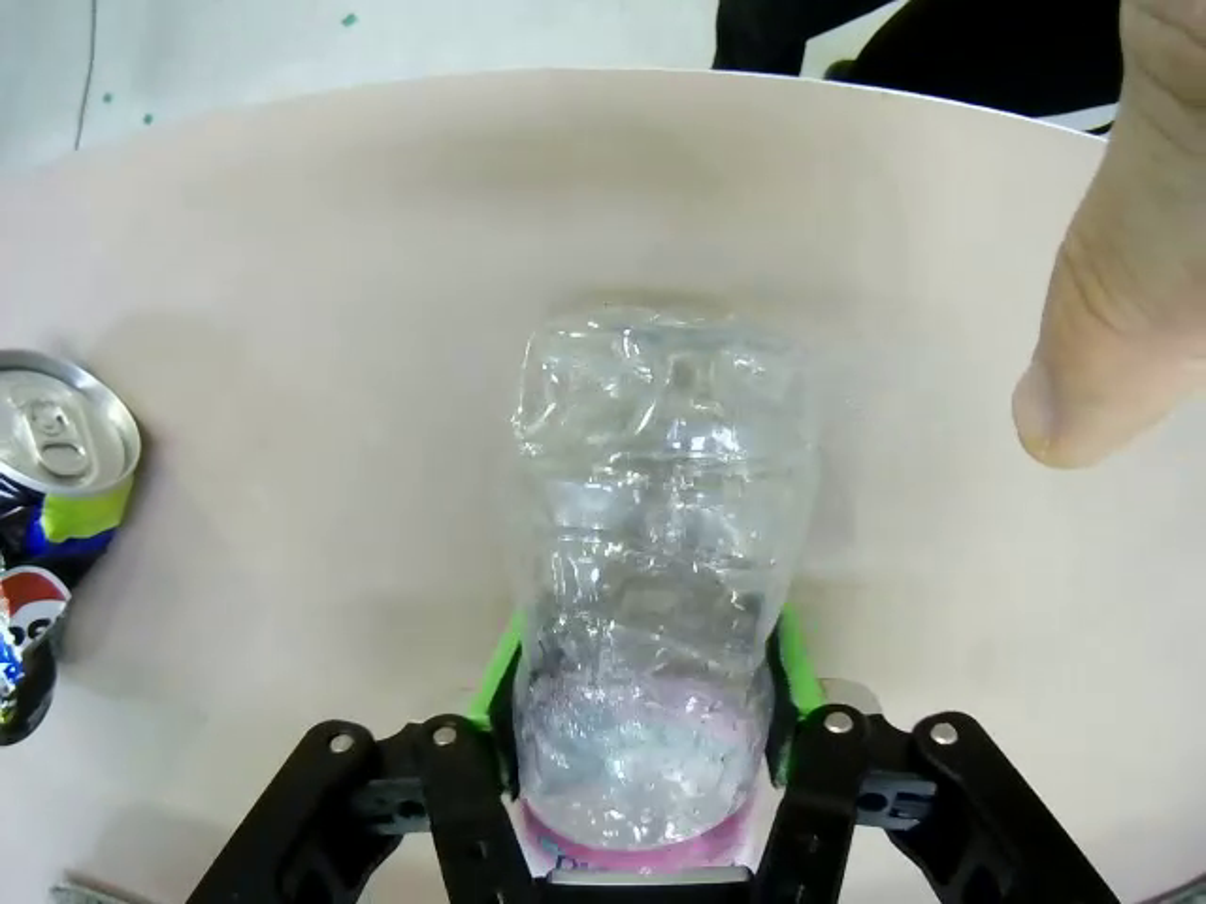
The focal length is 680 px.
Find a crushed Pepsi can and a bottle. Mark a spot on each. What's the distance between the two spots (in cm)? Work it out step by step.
Crushed Pepsi can: at (68, 434), depth ≈ 12.3 cm
Bottle: at (664, 428), depth ≈ 12.2 cm
Gap across the image ≈ 13.5 cm
Depth gap = 12.3 - 12.2 = 0.1 cm
Straight-line distance = √(gap across the image² + depth gap²) = √(13.5² + 0.1²) = 13.5 cm
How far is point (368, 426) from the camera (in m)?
0.14
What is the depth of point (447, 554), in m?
0.15
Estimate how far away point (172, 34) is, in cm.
87.5
